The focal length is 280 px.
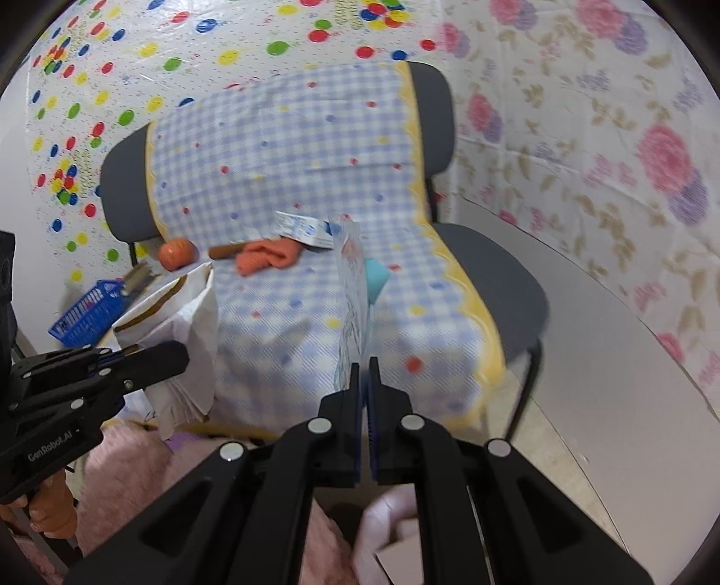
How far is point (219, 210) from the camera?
1.590ft

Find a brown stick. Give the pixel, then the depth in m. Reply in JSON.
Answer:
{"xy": [225, 251], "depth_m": 0.445}

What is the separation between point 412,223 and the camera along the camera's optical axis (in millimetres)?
514

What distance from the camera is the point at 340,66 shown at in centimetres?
40.3

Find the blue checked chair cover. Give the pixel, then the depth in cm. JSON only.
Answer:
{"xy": [288, 162], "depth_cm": 46.0}

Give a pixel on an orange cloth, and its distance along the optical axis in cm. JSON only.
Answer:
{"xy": [268, 257], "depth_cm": 38.8}

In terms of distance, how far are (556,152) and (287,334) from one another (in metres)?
0.579

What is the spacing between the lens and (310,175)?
1.570ft

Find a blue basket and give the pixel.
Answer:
(88, 311)

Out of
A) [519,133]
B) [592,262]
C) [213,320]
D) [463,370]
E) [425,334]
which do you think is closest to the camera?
[213,320]

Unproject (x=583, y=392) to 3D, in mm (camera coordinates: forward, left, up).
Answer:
(451, -506, -199)

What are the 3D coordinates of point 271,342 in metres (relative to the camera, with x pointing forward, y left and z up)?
(0.276, 0.091, -0.040)

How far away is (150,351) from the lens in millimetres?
108

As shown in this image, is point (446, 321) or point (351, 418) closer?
point (351, 418)

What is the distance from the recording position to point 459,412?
26.8cm

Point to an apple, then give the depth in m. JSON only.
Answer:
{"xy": [177, 253], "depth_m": 0.475}

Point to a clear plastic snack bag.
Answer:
(353, 288)

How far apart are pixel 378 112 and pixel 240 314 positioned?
42.8cm

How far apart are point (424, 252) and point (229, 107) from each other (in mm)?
465

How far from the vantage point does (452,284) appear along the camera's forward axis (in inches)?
12.77

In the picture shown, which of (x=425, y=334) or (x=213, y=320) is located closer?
(x=213, y=320)

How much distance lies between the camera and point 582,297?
1.410 ft

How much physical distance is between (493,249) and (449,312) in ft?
0.558
